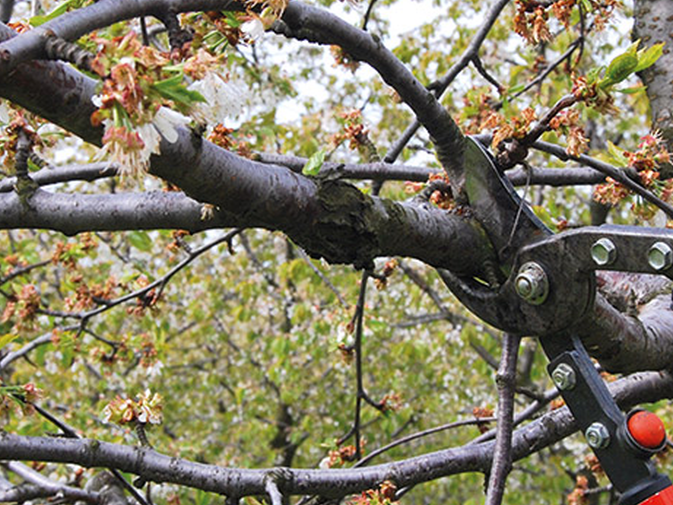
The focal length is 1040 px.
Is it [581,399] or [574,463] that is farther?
[574,463]

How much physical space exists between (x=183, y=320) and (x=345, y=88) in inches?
95.9

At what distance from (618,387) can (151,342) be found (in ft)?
7.41

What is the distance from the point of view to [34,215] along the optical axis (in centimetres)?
165

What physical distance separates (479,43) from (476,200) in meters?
0.51

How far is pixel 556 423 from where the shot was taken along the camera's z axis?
2077mm

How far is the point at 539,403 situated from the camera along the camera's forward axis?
267 centimetres

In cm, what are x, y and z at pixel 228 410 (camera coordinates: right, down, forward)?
(-98, 145, 954)

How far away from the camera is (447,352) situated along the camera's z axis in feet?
28.6

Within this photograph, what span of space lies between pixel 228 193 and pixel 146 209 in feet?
1.29

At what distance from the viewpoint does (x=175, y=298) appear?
8359 millimetres

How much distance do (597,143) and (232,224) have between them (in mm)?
6614

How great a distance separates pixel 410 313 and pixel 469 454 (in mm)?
6701

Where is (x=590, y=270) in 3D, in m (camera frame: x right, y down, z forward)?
(0.37, 0.03, 1.51)

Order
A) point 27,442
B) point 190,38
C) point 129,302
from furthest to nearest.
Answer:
point 129,302 > point 27,442 > point 190,38

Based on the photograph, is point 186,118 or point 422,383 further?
point 422,383

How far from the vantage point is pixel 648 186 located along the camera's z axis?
78.4 inches

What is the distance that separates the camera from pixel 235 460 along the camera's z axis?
9.71 metres

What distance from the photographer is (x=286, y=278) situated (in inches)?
177

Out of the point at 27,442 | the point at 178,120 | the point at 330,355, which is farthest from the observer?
the point at 330,355

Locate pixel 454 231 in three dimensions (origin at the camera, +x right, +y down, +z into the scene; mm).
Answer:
(179, -32, 1557)

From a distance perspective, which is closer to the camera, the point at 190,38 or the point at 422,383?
the point at 190,38

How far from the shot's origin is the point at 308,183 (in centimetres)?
144
